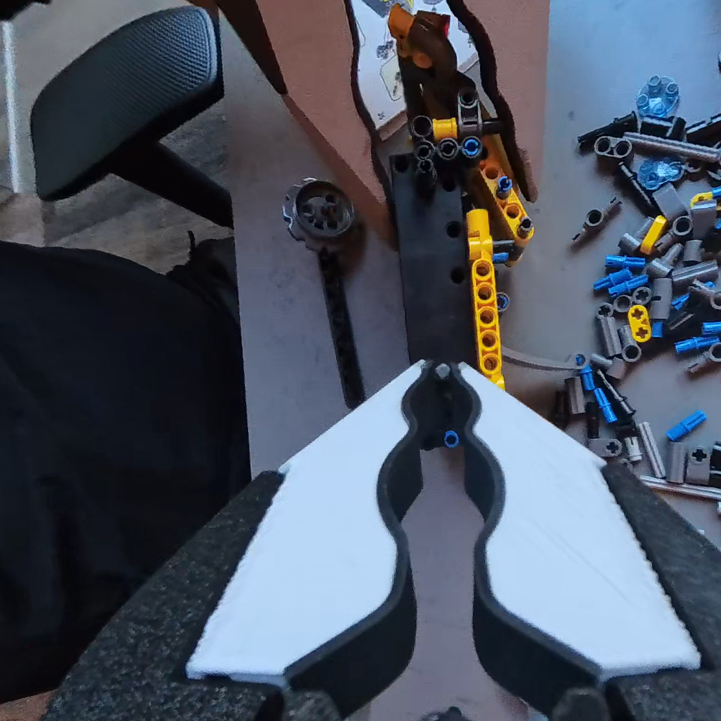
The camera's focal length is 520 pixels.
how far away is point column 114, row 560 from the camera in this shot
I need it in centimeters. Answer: Its depth is about 37.4 centimeters.
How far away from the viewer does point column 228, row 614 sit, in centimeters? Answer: 7.0 centimeters.
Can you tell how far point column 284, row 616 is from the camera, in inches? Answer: It's about 2.7 inches away.
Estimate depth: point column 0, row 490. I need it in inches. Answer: It's roughly 13.8 inches from the lens.
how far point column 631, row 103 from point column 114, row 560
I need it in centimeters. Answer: Estimated: 40.2 centimeters.
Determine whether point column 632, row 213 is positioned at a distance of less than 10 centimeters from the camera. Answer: Nope.
